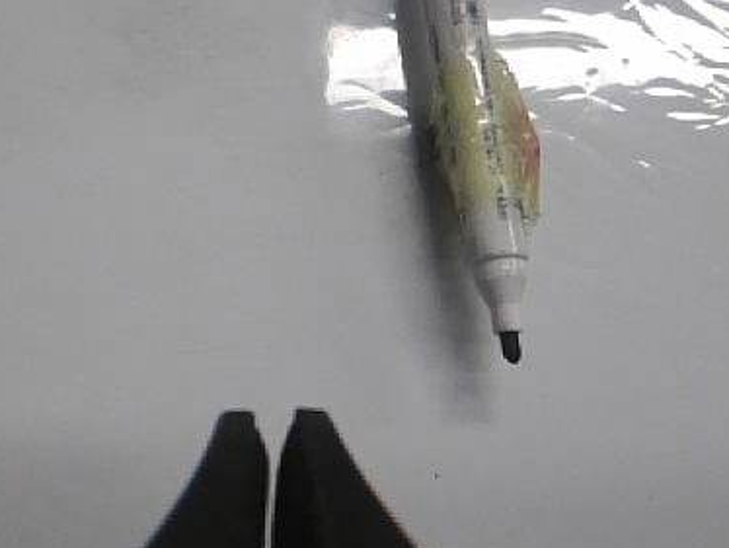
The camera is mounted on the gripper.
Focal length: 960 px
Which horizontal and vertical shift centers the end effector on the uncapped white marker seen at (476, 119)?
Translate 55 mm right and 5 mm up.
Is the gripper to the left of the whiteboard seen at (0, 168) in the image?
No.
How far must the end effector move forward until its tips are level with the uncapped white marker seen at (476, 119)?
The uncapped white marker seen at (476, 119) is 144 mm ahead.
